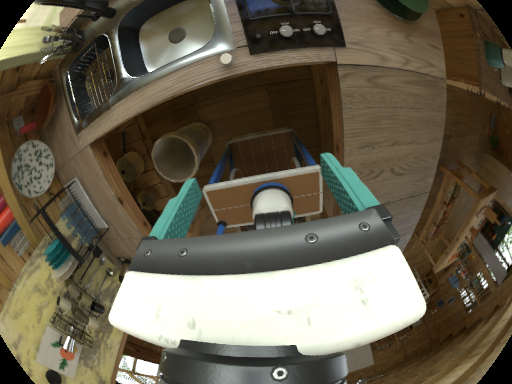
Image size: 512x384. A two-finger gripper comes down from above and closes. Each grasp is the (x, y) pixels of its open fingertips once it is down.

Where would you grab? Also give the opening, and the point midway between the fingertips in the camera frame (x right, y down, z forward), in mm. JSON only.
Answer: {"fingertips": [[221, 65], [233, 53]], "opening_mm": 53, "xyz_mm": [-84, -388, 411]}

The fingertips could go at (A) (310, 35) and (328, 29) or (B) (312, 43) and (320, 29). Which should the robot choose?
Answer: A

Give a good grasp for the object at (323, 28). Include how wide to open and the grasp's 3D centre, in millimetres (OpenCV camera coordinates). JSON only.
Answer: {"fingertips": [[310, 24], [324, 37]], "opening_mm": 56, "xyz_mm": [182, -472, 340]}

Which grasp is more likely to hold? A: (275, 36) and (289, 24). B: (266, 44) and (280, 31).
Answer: A

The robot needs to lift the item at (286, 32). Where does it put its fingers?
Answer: [[276, 29], [294, 36]]

